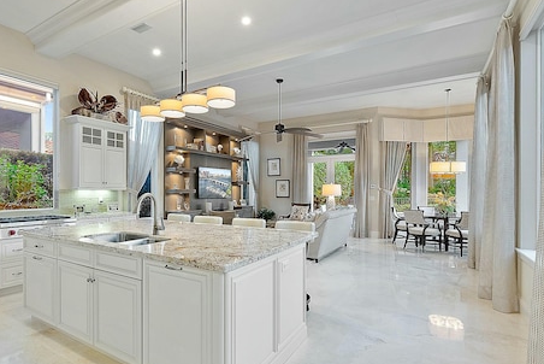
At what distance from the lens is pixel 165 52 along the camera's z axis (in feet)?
16.8

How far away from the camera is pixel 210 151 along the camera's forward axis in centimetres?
816

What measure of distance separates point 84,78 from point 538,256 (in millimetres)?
5897

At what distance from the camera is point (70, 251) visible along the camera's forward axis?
243cm

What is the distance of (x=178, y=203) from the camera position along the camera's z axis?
282 inches

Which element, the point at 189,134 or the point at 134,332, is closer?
the point at 134,332

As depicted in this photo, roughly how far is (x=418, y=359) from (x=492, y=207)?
2.27 m

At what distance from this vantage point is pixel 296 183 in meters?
9.93

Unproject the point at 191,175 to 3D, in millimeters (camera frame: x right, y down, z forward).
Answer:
(-1883, -143, 7549)

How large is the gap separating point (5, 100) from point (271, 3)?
383 cm

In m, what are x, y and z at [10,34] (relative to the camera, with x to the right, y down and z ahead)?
(-3.53, -1.98, 4.24)

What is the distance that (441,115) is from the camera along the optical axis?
8911 millimetres

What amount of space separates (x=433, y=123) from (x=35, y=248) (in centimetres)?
902

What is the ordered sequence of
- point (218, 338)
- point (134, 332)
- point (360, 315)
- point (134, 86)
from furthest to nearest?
1. point (134, 86)
2. point (360, 315)
3. point (134, 332)
4. point (218, 338)

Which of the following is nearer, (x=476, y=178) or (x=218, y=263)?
(x=218, y=263)

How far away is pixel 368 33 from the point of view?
4.41 m

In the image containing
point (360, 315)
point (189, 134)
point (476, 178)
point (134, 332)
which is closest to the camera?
point (134, 332)

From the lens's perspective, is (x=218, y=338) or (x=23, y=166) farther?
(x=23, y=166)

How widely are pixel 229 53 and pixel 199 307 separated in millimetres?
4433

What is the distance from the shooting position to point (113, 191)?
5651 millimetres

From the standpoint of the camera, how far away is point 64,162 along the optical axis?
4828 mm

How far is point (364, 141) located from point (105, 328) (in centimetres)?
801

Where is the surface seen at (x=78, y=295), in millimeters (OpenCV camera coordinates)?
(-1477, 869, 2363)
